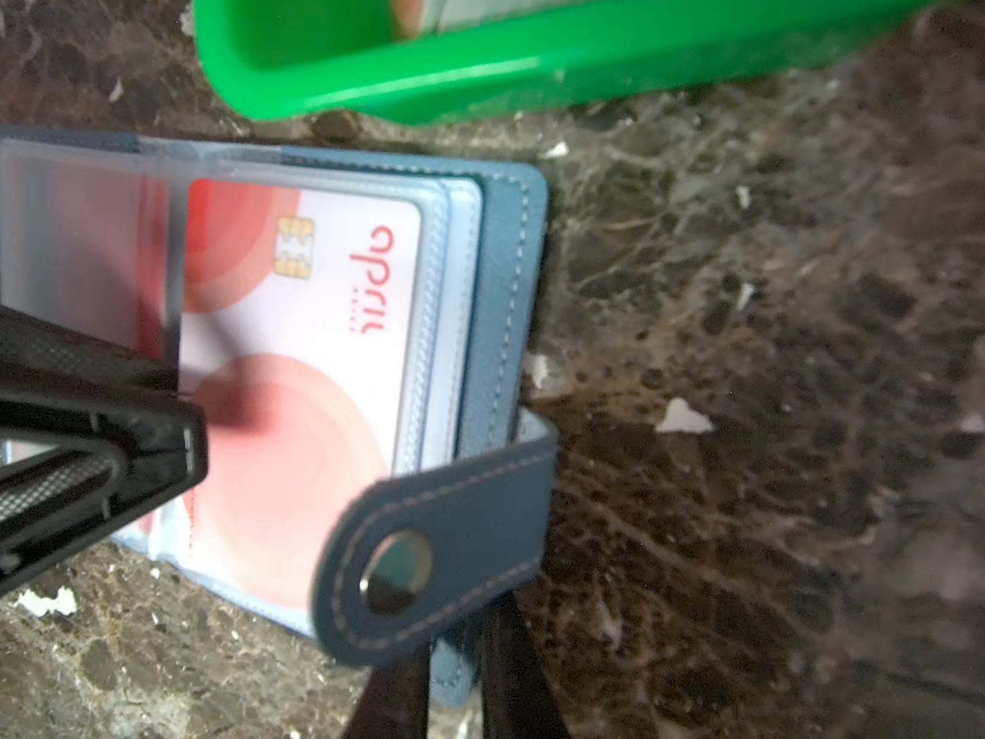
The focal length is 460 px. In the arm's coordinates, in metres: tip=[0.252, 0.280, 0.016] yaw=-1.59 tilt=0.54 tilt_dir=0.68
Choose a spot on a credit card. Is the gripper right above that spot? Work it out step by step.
Credit card: pixel (300, 261)
Where the gripper would land: (462, 588)
Gap right in the picture ≈ -0.032 m
Gap up in the picture ≈ 0.065 m
Picture right, in the arm's axes = (cos(yaw), sin(yaw)) = (cos(-1.59), sin(-1.59)) = (-0.019, -1.000)
Picture up, in the arm's axes = (-sin(yaw), cos(yaw)) = (1.000, -0.019)
Move = gap right × picture right + gap up × picture up = -0.032 × (-0.019, -1.000) + 0.065 × (1.000, -0.019) = (0.066, 0.031) m
Target = tip + move = (0.252, 0.280) + (0.066, 0.031) = (0.318, 0.311) m
Length of the move = √(0.066² + 0.031²) = 0.073 m
Lined up (within 0.02 m)? 0.073 ≥ 0.02, so no
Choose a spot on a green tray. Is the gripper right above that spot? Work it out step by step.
Green tray: pixel (300, 49)
Where the gripper would land: (462, 588)
Gap right in the picture ≈ -0.013 m
Gap up in the picture ≈ 0.091 m
Picture right, in the arm's axes = (cos(yaw), sin(yaw)) = (cos(-1.59), sin(-1.59)) = (-0.019, -1.000)
Picture up, in the arm's axes = (-sin(yaw), cos(yaw)) = (1.000, -0.019)
Move = gap right × picture right + gap up × picture up = -0.013 × (-0.019, -1.000) + 0.091 × (1.000, -0.019) = (0.091, 0.011) m
Target = tip + move = (0.252, 0.280) + (0.091, 0.011) = (0.343, 0.291) m
Length of the move = √(0.091² + 0.011²) = 0.092 m
Lined up (within 0.02 m)? 0.092 ≥ 0.02, so no
